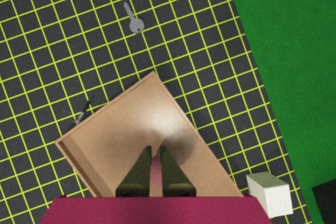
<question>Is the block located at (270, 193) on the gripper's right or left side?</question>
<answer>right</answer>
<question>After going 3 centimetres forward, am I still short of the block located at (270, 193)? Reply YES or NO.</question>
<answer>NO</answer>
